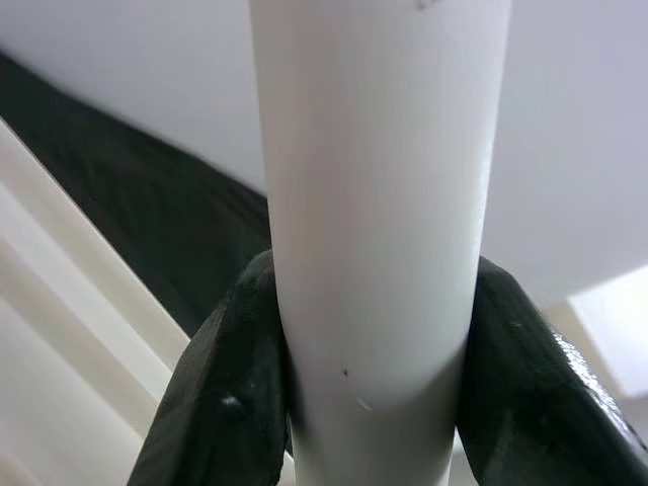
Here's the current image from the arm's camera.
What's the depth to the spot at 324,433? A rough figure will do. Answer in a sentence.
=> In this image, the depth of the spot at 324,433 is roughly 0.07 m.
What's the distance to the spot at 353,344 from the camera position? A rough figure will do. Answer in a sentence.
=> Relative to the camera, the spot at 353,344 sits at a depth of 0.06 m.
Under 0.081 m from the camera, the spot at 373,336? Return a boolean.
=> true
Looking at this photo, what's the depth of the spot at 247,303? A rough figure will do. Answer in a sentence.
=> The spot at 247,303 lies at roughly 0.07 m from the camera.
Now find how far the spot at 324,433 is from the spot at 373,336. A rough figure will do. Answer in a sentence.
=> In the real scene, the spot at 373,336 and the spot at 324,433 are separated by 0.02 m, point to point.
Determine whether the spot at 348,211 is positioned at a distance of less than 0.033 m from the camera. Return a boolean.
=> false
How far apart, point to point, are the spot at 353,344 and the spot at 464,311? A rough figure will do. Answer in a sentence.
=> Measured point to point, the spot at 353,344 and the spot at 464,311 are 0.02 m apart.
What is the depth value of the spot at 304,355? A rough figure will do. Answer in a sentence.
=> The distance from the camera to the spot at 304,355 comes out to 0.07 m.
